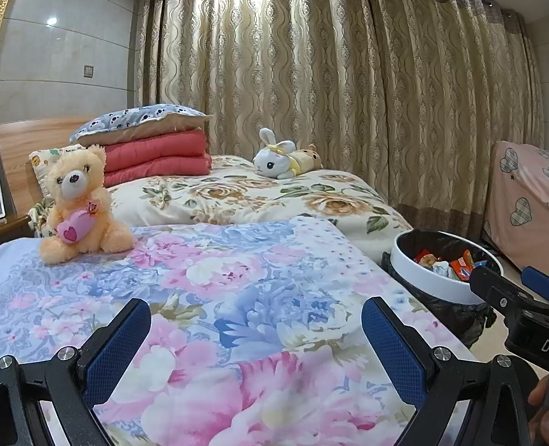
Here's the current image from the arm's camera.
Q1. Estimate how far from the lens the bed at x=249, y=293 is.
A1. 314 mm

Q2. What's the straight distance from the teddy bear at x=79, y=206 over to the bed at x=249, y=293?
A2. 337 mm

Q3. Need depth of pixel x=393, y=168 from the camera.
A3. 1585 mm

